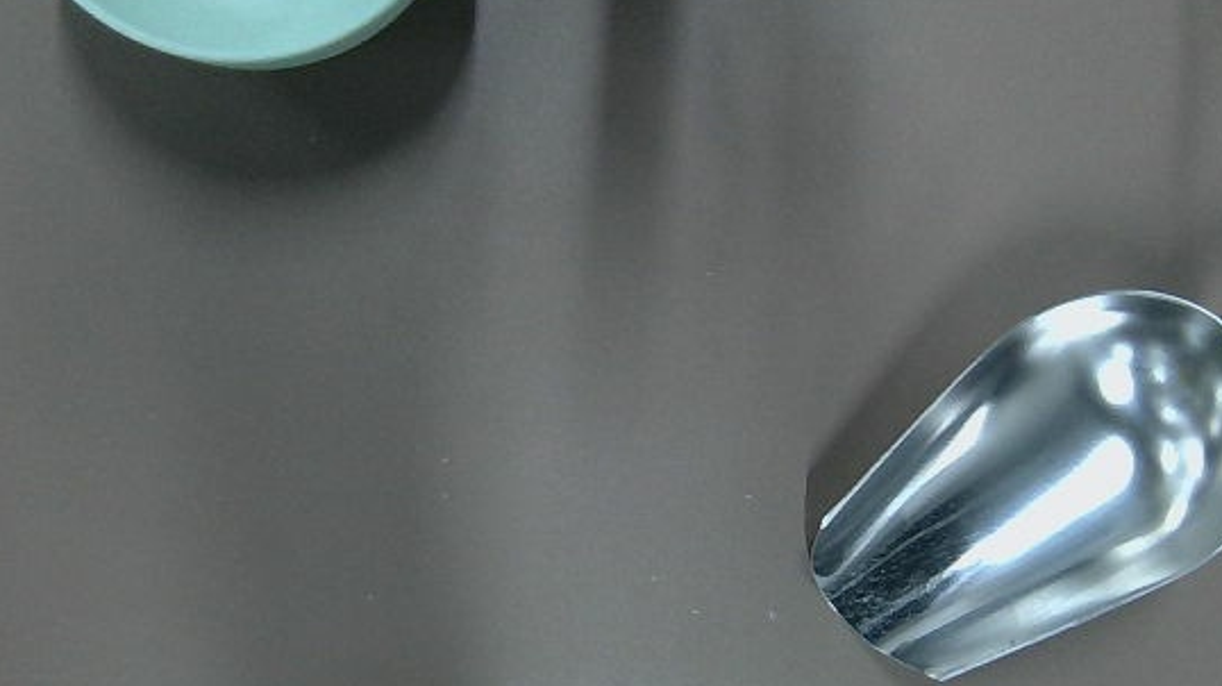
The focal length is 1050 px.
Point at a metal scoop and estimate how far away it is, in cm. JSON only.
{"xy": [1052, 491], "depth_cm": 34.7}
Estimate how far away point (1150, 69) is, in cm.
35.7
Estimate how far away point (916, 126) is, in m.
0.358
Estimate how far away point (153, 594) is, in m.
0.366
